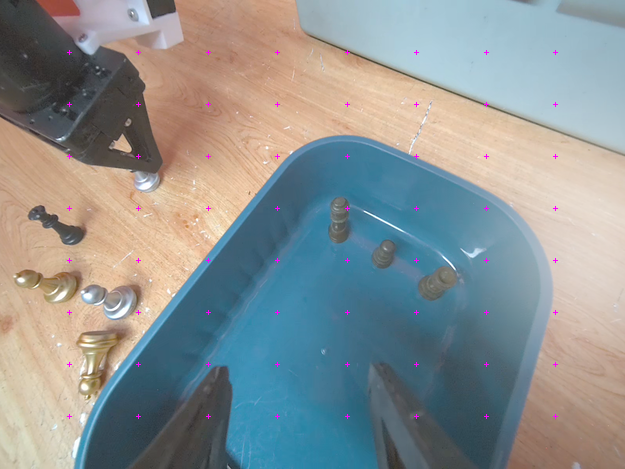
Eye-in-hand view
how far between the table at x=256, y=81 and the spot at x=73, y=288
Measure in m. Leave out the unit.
0.279
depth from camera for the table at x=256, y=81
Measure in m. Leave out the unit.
0.317
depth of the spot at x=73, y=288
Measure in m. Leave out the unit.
0.220
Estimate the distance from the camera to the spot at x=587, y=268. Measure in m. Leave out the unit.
0.208
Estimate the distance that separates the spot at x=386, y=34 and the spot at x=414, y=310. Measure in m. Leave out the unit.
0.255
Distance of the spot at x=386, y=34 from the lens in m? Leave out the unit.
0.271
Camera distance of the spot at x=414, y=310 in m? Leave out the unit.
0.199
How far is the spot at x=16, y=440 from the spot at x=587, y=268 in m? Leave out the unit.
0.434
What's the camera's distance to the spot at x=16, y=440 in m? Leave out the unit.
0.181
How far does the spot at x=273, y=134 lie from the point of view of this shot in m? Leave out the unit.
0.281
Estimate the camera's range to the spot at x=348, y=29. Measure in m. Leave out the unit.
0.293
